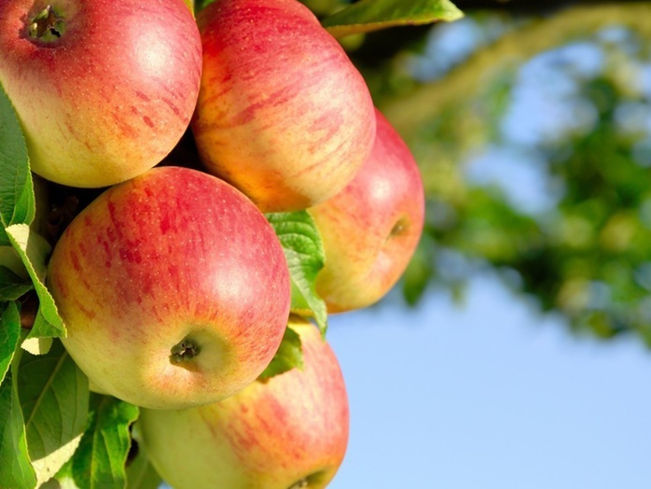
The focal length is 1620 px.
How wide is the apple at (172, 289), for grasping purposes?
73 mm
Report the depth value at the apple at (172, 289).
486 mm
